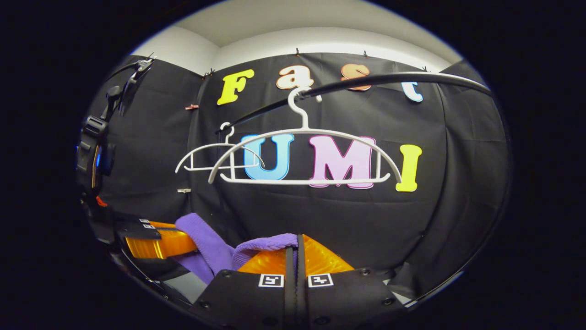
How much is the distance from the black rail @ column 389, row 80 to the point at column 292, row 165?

0.678m

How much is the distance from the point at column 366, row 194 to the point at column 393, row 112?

0.552m

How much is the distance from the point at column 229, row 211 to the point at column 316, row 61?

1.289m

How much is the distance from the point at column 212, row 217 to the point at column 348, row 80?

1.176m

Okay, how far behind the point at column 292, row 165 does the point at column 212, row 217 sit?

0.145m

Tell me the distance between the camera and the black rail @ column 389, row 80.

0.127m

